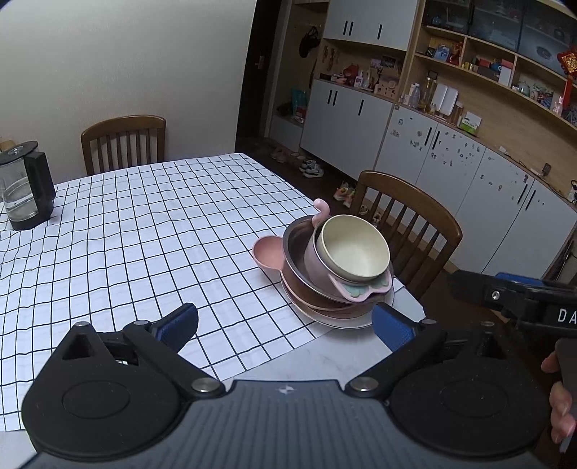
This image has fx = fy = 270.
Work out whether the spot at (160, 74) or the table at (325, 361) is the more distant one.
the spot at (160, 74)
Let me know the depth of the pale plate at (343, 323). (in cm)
37.3 cm
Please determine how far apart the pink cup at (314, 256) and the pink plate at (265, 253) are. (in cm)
10.0 cm
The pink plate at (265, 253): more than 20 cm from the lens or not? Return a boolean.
true
